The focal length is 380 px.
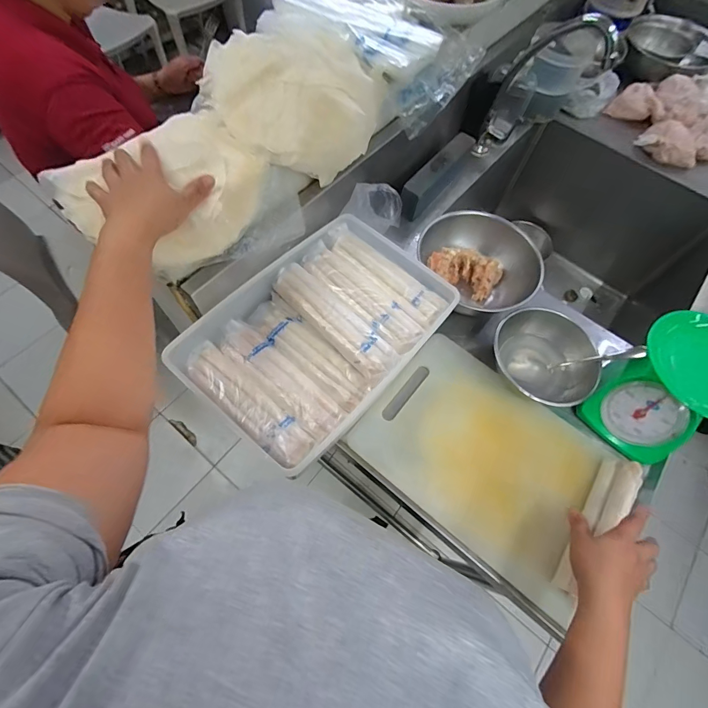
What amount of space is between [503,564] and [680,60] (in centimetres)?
141.9

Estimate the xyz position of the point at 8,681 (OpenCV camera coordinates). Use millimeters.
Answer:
(-132, 126, 144)

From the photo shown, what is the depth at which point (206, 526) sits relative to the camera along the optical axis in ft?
0.795

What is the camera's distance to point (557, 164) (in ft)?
3.701

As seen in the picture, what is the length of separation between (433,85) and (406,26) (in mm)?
95

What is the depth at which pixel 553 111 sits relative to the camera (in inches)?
39.46

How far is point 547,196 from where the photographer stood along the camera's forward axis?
1.202 meters

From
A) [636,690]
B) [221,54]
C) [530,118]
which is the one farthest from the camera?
[636,690]

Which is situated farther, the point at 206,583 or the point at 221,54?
the point at 221,54

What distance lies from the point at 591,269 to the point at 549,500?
981 millimetres

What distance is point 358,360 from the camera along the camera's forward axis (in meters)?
0.555

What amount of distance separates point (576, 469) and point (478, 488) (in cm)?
16.2

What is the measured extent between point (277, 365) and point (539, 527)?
0.445m

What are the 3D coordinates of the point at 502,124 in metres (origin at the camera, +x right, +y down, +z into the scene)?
(0.335, -0.518, 0.845)

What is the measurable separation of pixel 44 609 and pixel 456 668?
21.7cm

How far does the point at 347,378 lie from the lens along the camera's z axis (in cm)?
56.1

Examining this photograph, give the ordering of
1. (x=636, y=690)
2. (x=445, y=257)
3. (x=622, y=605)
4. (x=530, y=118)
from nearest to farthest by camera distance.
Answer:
(x=622, y=605), (x=445, y=257), (x=530, y=118), (x=636, y=690)

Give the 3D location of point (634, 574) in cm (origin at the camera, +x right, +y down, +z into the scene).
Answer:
(31.7, 24.9, 42.4)

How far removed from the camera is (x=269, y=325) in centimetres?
60.7

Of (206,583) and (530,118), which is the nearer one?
(206,583)

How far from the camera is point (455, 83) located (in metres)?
0.601

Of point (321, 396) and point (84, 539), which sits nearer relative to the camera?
point (84, 539)

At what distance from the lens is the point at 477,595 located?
0.884 ft
